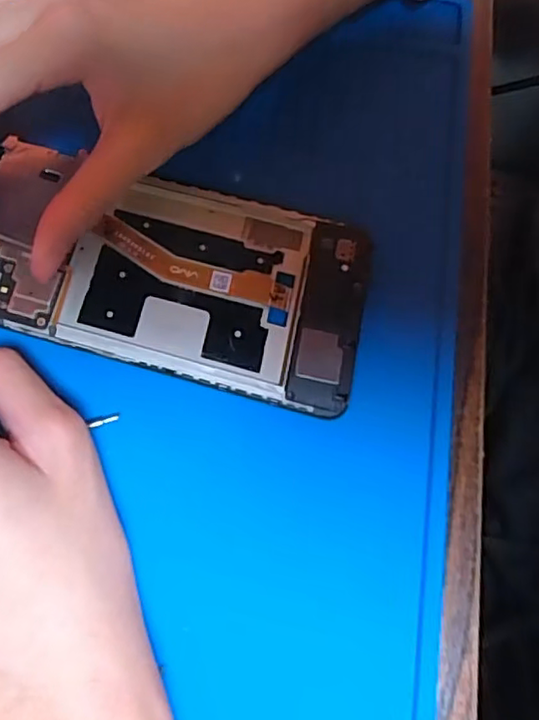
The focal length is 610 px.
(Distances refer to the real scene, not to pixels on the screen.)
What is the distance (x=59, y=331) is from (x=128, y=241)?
0.137 ft

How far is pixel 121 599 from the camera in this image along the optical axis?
0.582ft

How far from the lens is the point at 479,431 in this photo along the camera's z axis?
0.235 metres

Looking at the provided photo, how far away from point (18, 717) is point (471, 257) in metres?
0.204

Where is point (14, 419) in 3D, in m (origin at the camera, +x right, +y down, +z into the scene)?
(-0.075, 0.017, 0.178)

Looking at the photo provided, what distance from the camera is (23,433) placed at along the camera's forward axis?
0.176 meters

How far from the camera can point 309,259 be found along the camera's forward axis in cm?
22.6

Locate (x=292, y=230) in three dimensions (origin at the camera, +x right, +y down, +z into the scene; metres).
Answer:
(0.009, -0.050, 0.232)

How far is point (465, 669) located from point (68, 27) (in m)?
0.227

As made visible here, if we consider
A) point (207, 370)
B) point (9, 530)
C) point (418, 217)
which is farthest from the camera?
point (418, 217)

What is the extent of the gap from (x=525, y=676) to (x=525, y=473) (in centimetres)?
10.4

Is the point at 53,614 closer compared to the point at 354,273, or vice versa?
the point at 53,614

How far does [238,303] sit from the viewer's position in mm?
223

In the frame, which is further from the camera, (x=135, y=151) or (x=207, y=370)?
(x=207, y=370)

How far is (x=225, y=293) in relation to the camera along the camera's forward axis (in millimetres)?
223

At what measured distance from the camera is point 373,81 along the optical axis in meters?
0.251

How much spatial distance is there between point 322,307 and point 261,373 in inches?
1.26

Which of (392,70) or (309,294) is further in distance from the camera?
(392,70)

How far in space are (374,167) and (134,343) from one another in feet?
0.385

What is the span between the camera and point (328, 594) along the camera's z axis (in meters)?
0.220

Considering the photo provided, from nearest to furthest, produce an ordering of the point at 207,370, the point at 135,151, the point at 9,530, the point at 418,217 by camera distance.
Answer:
the point at 9,530
the point at 135,151
the point at 207,370
the point at 418,217

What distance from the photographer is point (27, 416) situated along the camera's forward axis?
0.584 feet

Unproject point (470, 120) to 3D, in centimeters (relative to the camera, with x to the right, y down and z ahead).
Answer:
(8.2, -10.0, 25.4)
